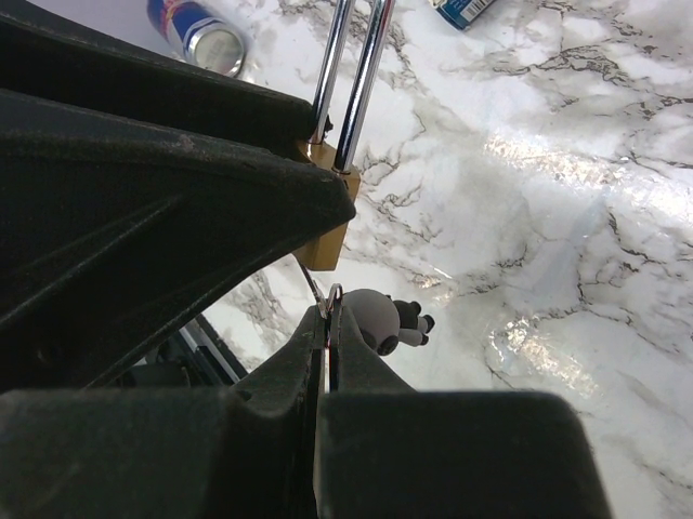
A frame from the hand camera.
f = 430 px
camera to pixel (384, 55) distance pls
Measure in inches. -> About 11.3 inches.
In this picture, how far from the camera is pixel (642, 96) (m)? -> The depth is 0.187 metres.
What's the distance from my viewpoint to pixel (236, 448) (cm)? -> Looks like 4.0 centimetres.
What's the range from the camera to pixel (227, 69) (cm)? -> I'd estimate 39.4 centimetres.
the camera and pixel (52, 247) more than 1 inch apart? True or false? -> True.
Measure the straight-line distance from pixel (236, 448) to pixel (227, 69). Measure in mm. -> roughly 417 millimetres
